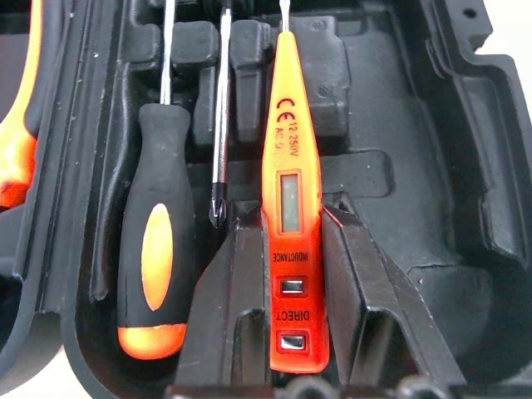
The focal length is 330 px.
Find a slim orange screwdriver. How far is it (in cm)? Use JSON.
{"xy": [289, 199], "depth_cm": 9.0}
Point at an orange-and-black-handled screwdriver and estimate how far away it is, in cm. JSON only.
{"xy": [155, 248], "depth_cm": 9.5}
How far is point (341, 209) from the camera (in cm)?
10.3
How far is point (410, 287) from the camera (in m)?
0.06
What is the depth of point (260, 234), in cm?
7.9
